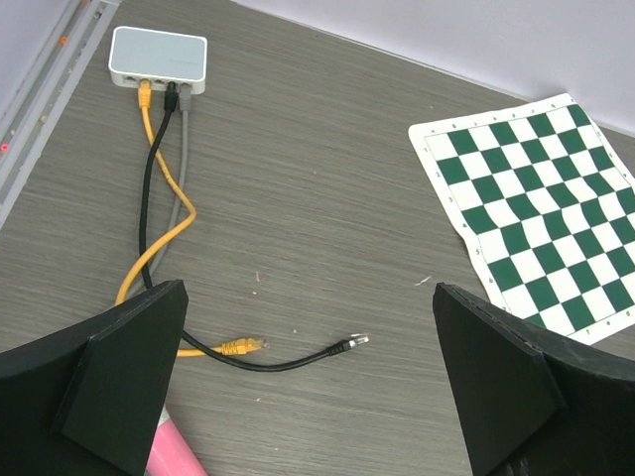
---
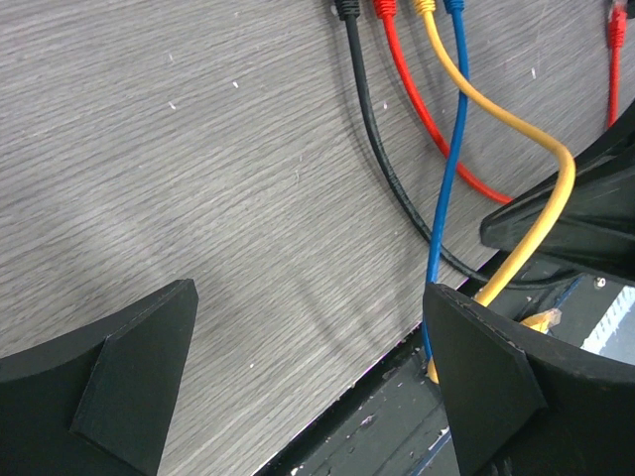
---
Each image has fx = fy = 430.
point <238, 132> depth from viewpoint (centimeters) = 21.5
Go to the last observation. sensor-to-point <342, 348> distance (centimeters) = 24.0
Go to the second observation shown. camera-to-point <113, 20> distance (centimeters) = 18.8
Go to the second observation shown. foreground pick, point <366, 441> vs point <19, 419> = point <19, 419>
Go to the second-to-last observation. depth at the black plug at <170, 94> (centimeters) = 48.5
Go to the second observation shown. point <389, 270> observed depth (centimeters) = 25.8
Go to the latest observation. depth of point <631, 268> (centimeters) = 21.0
